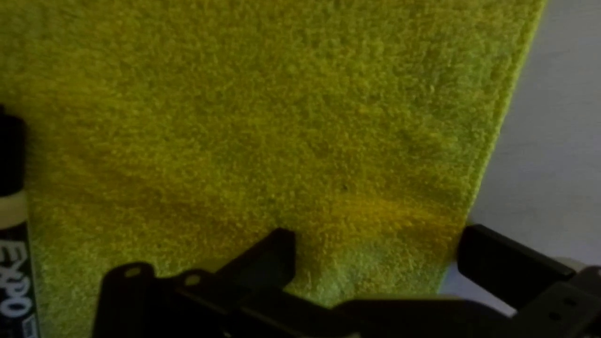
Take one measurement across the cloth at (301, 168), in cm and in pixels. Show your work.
Real size ≈ 17.6 cm
Endpoints: (27, 168), (484, 168)
Size in the image = 484 - 27 = 457 px
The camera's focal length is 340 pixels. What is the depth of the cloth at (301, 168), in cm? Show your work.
Distance = focal length × real size / size in the image = 340 × 17.6 / 457 = 13.1 cm
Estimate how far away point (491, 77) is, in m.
0.12
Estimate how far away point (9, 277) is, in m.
0.14
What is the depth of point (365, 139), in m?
0.13
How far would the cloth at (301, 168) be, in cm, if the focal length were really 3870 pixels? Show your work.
Distance = focal length × real size / size in the image = 3870 × 17.6 / 457 = 149.0 cm
